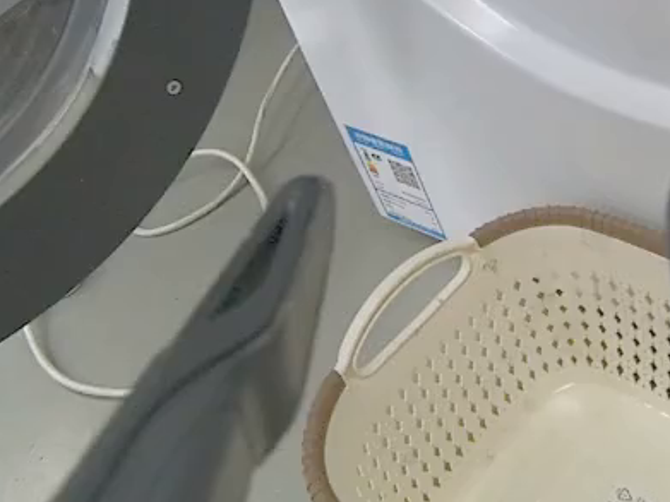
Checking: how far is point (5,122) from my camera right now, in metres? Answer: approx. 0.427 metres
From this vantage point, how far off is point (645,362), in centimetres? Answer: approx. 55.1 centimetres
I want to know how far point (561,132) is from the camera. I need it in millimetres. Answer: approx. 483 millimetres
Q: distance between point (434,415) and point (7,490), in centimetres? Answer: approx. 39.0 centimetres
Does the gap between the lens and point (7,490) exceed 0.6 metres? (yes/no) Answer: yes
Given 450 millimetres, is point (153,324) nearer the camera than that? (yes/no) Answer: no
